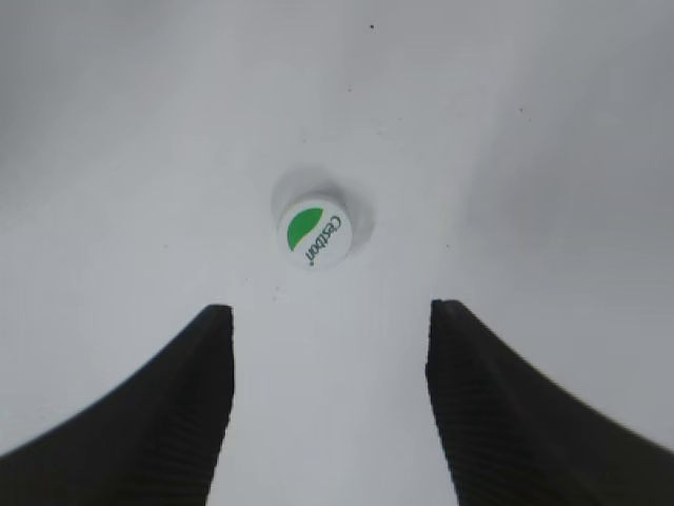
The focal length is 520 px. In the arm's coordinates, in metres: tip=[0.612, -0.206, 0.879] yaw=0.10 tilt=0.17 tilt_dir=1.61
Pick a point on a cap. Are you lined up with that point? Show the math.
Cap: at (314, 235)
Going straight down, the gripper lands at: (328, 244)
Gap right in the image ≈ -0.006 m
Gap up in the image ≈ 0.004 m
Image right, in the arm's axes = (cos(yaw), sin(yaw)) = (cos(0.10), sin(0.10)) = (0.995, 0.100)
Image up, in the arm's axes = (-sin(yaw), cos(yaw)) = (-0.100, 0.995)
Move = gap right * image right + gap up * image up = -0.006 * (0.995, 0.100) + 0.004 * (-0.100, 0.995) = (-0.006, 0.003) m
New position = tip + move = (0.612, -0.206) + (-0.006, 0.003) = (0.606, -0.203) m
Length of the move = sqrt((-0.006)^2 + 0.003^2) = 0.007 m
Lined up (within 0.02 m)? 0.007 < 0.02, so yes
